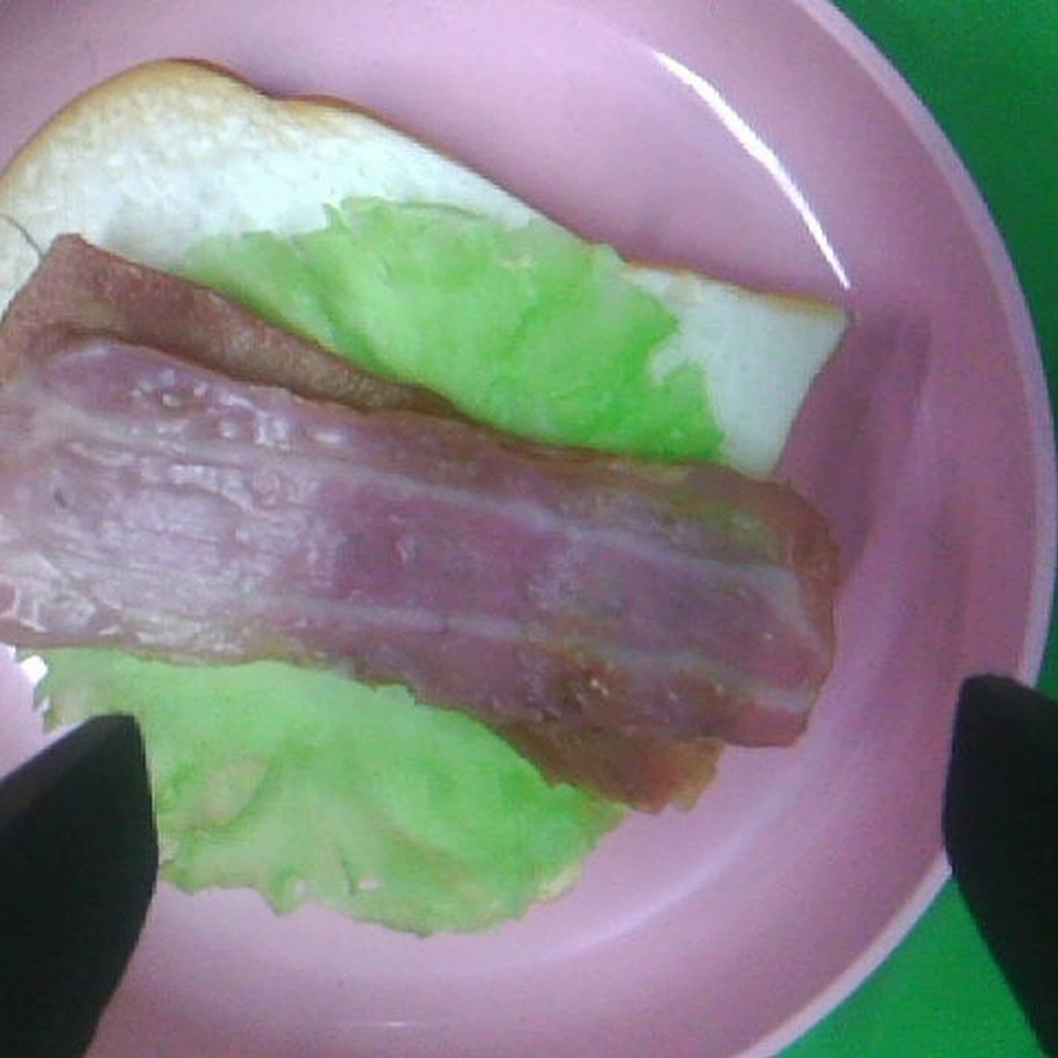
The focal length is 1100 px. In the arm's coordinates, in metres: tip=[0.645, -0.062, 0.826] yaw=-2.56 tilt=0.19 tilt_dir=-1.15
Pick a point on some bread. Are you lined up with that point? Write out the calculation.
Bread: pixel (173, 155)
Going straight down, the gripper lands at: (512, 629)
Offset right in the image ~ -0.053 m
Offset up in the image ~ 0.072 m
Image right, in the arm's axes = (cos(yaw), sin(yaw)) = (cos(-2.56), sin(-2.56)) = (-0.836, -0.549)
Image up, in the arm's axes = (-sin(yaw), cos(yaw)) = (0.549, -0.836)
Move = offset right * image right + offset up * image up = -0.053 * (-0.836, -0.549) + 0.072 * (0.549, -0.836) = (0.084, -0.031) m
Goal = tip + move = (0.645, -0.062) + (0.084, -0.031) = (0.729, -0.093) m
Distance to move = sqrt(0.084**2 + (-0.031)**2) = 0.090 m
Lined up (within 0.02 m)? 0.090 >= 0.02, so no
